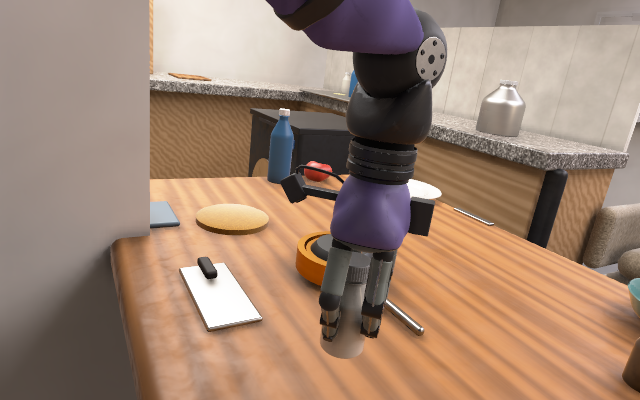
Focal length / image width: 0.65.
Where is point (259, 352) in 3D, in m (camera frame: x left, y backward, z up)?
(0.077, -0.537, -0.194)

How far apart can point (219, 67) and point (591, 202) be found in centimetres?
306.0

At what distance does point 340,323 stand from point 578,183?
1754 millimetres

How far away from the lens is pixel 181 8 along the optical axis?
346.6cm

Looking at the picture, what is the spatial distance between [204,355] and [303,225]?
0.49 metres

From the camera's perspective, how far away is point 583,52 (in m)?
2.00

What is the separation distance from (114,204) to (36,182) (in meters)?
0.12

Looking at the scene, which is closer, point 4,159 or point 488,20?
point 4,159

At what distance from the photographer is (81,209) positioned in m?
0.75

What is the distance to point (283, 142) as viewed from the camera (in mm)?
1234

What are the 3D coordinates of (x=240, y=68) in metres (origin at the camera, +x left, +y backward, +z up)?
(0.725, -3.857, 1.198)

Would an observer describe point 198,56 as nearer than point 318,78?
Yes

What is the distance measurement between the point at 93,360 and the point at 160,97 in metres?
2.27

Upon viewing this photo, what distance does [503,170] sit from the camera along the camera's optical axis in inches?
70.07

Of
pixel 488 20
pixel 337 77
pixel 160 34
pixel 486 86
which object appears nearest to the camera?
pixel 486 86

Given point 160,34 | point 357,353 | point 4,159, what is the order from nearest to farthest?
1. point 357,353
2. point 4,159
3. point 160,34

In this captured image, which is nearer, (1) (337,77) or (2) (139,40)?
(2) (139,40)

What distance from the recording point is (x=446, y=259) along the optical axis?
2.915 feet

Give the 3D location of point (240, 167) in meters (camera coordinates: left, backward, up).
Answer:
(0.609, -3.242, 0.249)

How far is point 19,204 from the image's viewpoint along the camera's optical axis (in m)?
0.70

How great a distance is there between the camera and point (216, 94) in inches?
112.59

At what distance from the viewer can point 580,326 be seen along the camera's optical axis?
27.30 inches

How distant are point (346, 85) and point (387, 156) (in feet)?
10.01
